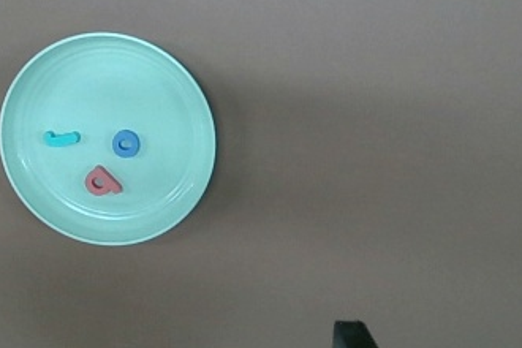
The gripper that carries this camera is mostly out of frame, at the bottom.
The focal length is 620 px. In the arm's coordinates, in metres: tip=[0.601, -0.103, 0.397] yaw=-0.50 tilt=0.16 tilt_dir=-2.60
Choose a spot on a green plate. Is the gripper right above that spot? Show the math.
Green plate: pixel (95, 87)
Spot straight below the gripper: (217, 70)
Gap right in the image ≈ -0.112 m
Gap up in the image ≈ -0.013 m
Image right, in the arm's axes = (cos(yaw), sin(yaw)) = (cos(-0.50), sin(-0.50)) = (0.878, -0.479)
Image up, in the arm's axes = (-sin(yaw), cos(yaw)) = (0.479, 0.878)
Move = gap right × image right + gap up × image up = -0.112 × (0.878, -0.479) + (-0.013) × (0.479, 0.878) = (-0.105, 0.042) m
Goal = tip + move = (0.601, -0.103) + (-0.105, 0.042) = (0.496, -0.061) m
Distance to move = √((-0.105)² + 0.042²) = 0.113 m
Lined up (within 0.02 m)? 0.113 ≥ 0.02, so no
